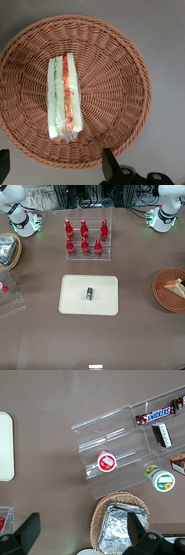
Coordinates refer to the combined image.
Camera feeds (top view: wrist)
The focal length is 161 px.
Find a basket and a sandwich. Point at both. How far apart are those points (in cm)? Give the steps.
Basket: at (119, 90), depth: about 33.0 cm
Sandwich: at (64, 98), depth: about 24.6 cm
Gap in the image plane: about 10.5 cm
Depth gap = 33.0 - 24.6 = 8.4 cm
Distance = sqrt(gap in the image plane^2 + depth gap^2) = sqrt(10.5^2 + 8.4^2) = 13.4 cm
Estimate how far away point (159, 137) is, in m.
0.368
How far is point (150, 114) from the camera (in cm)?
35.5
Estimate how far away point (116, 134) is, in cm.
33.0
